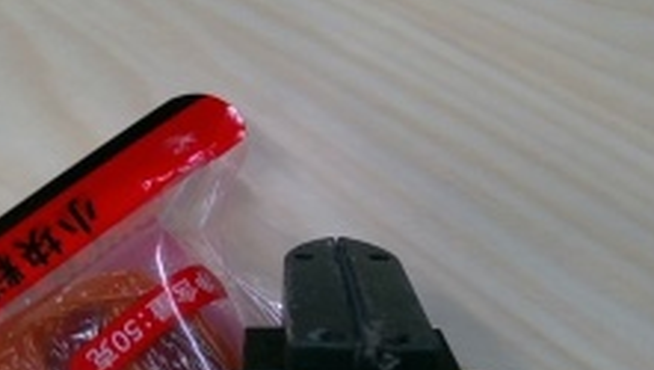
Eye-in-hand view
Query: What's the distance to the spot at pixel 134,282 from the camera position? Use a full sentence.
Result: Measured from the camera, the spot at pixel 134,282 is 0.095 m away.
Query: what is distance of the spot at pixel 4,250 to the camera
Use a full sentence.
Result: The depth at the spot at pixel 4,250 is 0.099 m.
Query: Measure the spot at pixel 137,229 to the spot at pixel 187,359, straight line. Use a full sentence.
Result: A straight line from the spot at pixel 137,229 to the spot at pixel 187,359 would be 0.024 m long.
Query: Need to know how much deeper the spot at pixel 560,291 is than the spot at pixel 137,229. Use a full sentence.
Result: The range offset of the spot at pixel 560,291 beyond the spot at pixel 137,229 is 0.028 m.
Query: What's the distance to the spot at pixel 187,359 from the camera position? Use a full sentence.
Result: Measured from the camera, the spot at pixel 187,359 is 0.091 m away.
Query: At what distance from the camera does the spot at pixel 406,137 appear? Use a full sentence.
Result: The z-distance from the camera to the spot at pixel 406,137 is 0.147 m.
